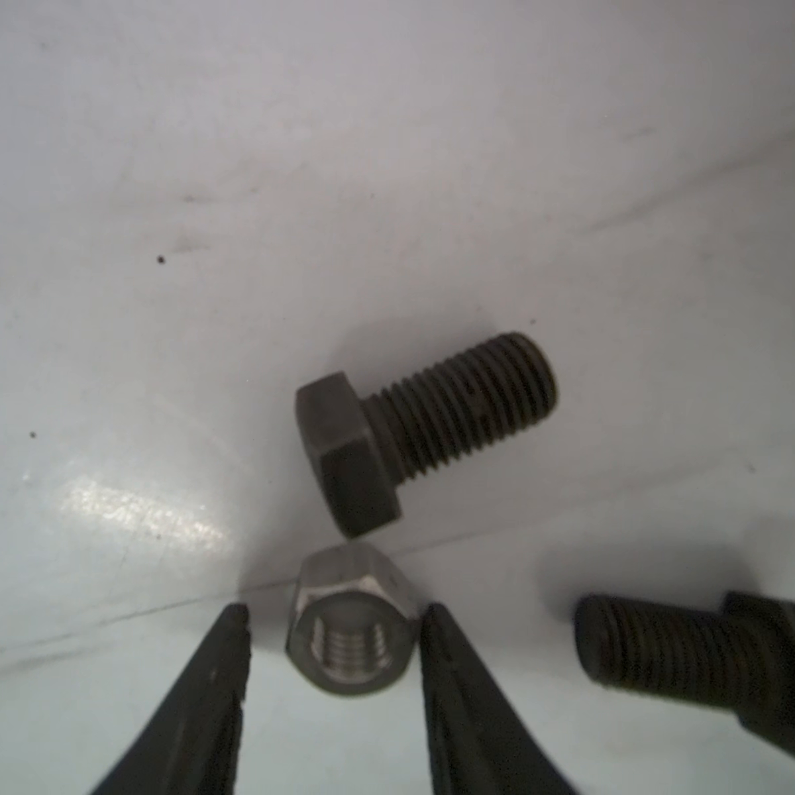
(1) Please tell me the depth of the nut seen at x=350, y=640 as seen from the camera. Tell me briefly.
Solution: Around 88 millimeters.
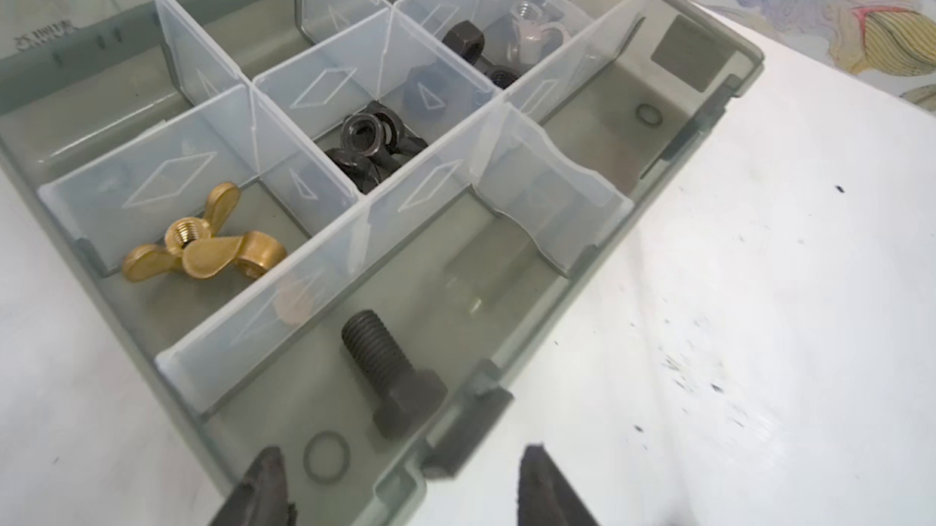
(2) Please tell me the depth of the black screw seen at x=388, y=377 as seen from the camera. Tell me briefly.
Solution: Around 174 millimeters.
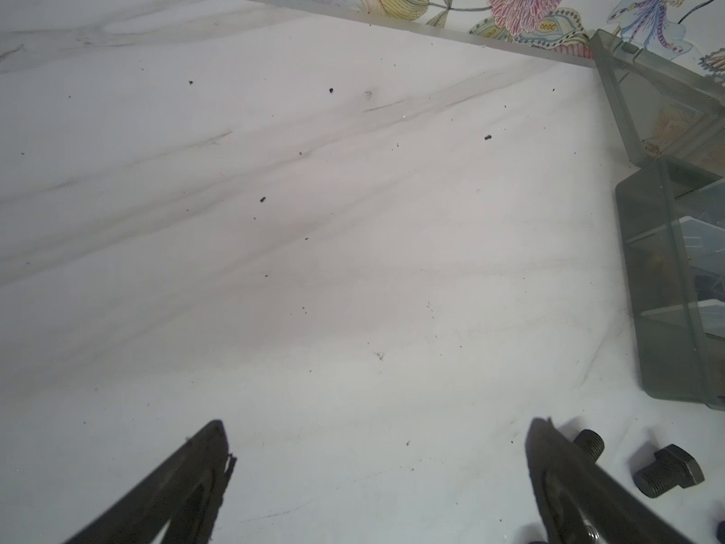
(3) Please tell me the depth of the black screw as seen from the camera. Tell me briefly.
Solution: Around 215 millimeters.
